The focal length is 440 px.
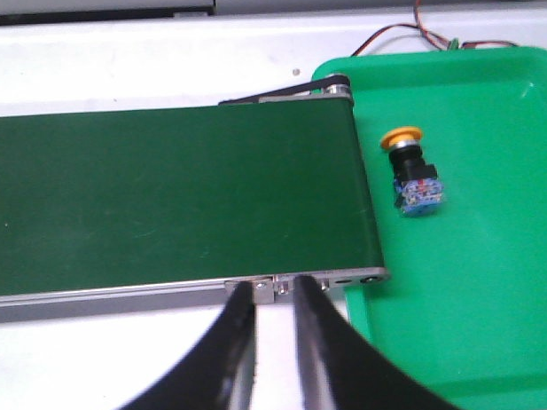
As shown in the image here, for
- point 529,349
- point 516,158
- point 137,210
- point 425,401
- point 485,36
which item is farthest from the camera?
point 485,36

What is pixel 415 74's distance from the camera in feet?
1.407

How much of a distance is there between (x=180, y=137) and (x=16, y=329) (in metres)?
0.195

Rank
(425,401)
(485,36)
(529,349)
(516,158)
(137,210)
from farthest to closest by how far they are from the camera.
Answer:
(485,36) → (516,158) → (529,349) → (137,210) → (425,401)

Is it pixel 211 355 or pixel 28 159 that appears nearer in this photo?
pixel 211 355

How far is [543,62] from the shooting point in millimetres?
425

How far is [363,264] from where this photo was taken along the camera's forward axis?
0.295 meters

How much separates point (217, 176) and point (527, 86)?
33.4 cm

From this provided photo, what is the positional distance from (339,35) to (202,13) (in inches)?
6.15

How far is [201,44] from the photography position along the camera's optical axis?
467 millimetres

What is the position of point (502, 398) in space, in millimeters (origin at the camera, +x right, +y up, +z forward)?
(153, -129, 299)

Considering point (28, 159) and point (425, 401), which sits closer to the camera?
point (425, 401)

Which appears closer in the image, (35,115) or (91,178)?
(91,178)

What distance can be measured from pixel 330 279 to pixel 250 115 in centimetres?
14.4

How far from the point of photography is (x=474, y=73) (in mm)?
434

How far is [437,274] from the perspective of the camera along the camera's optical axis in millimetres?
358

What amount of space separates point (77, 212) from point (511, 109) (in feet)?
1.324

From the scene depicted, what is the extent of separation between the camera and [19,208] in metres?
0.312

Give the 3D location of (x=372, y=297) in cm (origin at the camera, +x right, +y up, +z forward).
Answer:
(7.9, -7.3, 35.1)

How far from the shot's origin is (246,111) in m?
0.349

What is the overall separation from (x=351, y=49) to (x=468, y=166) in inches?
6.87

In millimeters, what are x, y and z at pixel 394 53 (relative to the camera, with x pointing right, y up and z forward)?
(118, 147, 424)

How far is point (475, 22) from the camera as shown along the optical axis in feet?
1.588
